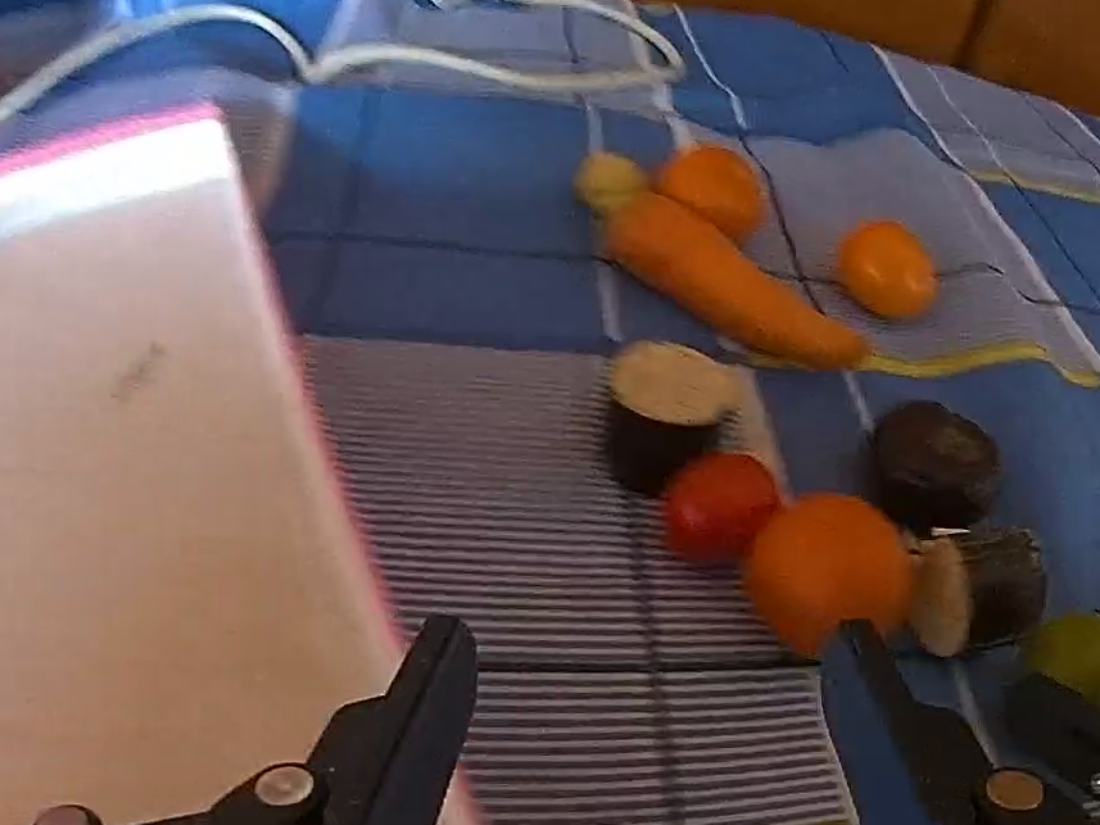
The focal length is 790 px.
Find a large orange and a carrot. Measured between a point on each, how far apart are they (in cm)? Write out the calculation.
Large orange: pixel (827, 563), depth: about 16.7 cm
Carrot: pixel (655, 239), depth: about 25.9 cm
Difference in the image plane: about 9.9 cm
Depth difference = 25.9 - 16.7 = 9.2 cm
Total distance = sqrt(difference in the image plane^2 + depth difference^2) = sqrt(9.9^2 + 9.2^2) = 13.5 cm
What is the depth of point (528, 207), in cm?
28.7
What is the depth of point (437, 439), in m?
0.21
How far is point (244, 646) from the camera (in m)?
0.15
